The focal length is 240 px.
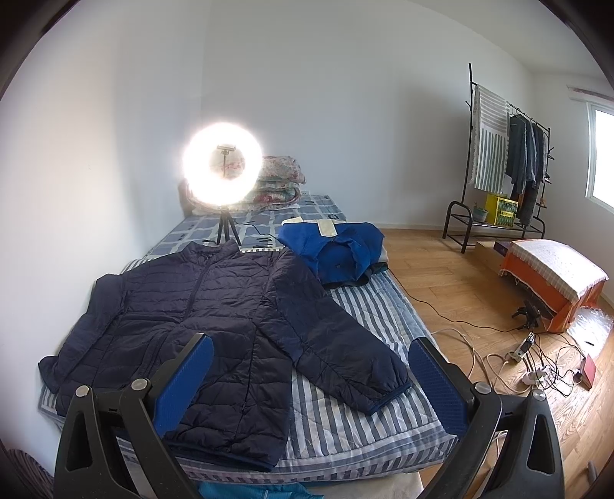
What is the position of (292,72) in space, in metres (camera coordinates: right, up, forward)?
(-0.122, 1.503, 1.390)

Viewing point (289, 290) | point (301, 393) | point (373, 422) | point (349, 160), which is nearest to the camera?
point (373, 422)

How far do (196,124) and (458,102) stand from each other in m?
2.311

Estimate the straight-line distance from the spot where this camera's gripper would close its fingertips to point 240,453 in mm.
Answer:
268

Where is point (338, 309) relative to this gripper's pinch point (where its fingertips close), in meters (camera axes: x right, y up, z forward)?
(0.069, -0.065, 0.410)

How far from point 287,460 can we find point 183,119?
1.728 meters

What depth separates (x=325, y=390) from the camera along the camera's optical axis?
0.364 metres

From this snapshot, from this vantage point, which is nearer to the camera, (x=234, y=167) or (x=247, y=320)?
(x=247, y=320)

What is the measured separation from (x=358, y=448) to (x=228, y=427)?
0.644ft

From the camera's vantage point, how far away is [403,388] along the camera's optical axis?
356 millimetres

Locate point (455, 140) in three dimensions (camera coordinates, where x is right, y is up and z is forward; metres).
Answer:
(1.397, 1.179, 1.684)

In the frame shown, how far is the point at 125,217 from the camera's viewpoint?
29.54 inches

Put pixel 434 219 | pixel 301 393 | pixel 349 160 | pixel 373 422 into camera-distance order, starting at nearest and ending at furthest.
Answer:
pixel 373 422 < pixel 301 393 < pixel 349 160 < pixel 434 219

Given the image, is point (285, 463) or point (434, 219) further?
point (434, 219)

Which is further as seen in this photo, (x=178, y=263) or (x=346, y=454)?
(x=178, y=263)

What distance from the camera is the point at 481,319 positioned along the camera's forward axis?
94.5 centimetres

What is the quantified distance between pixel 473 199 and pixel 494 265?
2.826 ft

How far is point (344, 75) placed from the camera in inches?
55.89

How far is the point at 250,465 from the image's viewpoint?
0.230 metres

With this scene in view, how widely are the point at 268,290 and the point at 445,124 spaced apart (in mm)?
2184

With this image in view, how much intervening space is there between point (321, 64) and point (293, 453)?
2.167 m

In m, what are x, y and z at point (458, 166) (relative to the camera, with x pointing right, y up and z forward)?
(1.462, 0.960, 1.805)

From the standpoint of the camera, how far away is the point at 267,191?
1.370m

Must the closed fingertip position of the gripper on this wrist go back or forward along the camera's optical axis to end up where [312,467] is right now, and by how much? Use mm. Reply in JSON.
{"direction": "forward", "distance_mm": 113}

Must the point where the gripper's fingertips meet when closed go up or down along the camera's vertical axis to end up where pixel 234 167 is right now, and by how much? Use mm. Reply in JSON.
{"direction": "up", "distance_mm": 387}

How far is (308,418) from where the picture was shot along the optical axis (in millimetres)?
319

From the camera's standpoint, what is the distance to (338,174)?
182.1cm
